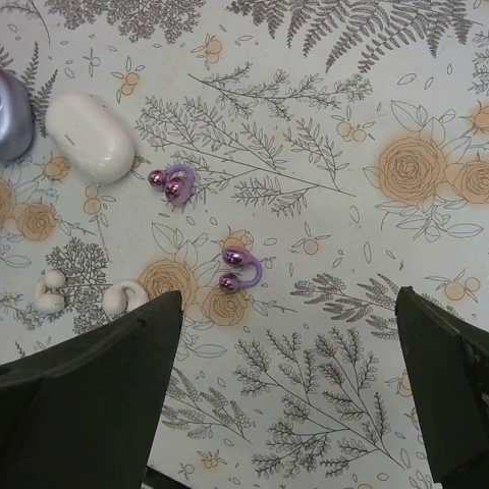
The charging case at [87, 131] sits 7 in from the gripper's fingertips.
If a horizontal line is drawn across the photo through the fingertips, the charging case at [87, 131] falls above it.
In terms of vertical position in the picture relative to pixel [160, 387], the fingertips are further up.
